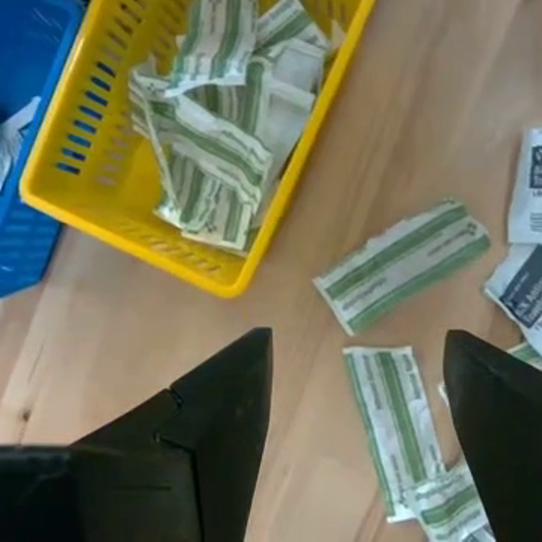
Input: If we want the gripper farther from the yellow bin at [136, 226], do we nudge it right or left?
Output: right
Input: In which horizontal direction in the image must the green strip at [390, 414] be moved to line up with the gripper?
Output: left
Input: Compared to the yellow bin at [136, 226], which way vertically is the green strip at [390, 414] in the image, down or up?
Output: down
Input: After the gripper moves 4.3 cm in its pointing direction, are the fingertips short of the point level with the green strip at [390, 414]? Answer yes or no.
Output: yes
